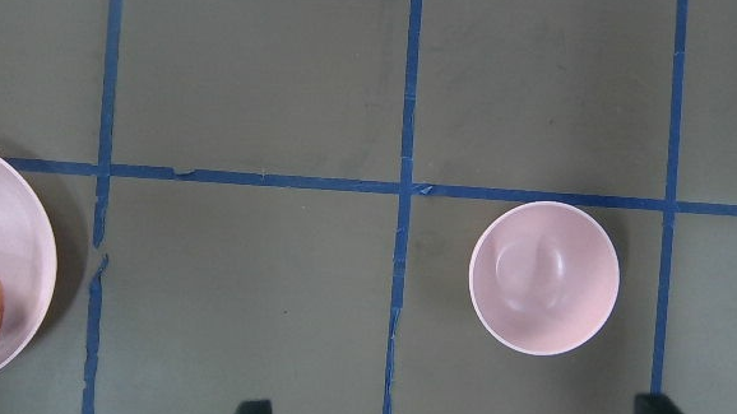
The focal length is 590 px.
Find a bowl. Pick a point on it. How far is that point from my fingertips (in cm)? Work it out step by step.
Where the fingertips would meet: at (449, 411), depth ≈ 16.0 cm
Bowl: at (543, 271), depth ≈ 50.8 cm
Ahead = object depth − fingertip depth = 50.8 − 16.0 = 34.8 cm
Right of the fingertips ≈ 10.7 cm
Down from the fingertips ≈ 0.5 cm
Straight-line distance = √(ahead² + right² + down²) = √(34.8² + 10.7² + 0.5²) = 36.4 cm
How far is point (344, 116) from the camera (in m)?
0.49
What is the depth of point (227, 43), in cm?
48.0
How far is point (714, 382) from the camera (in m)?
0.53
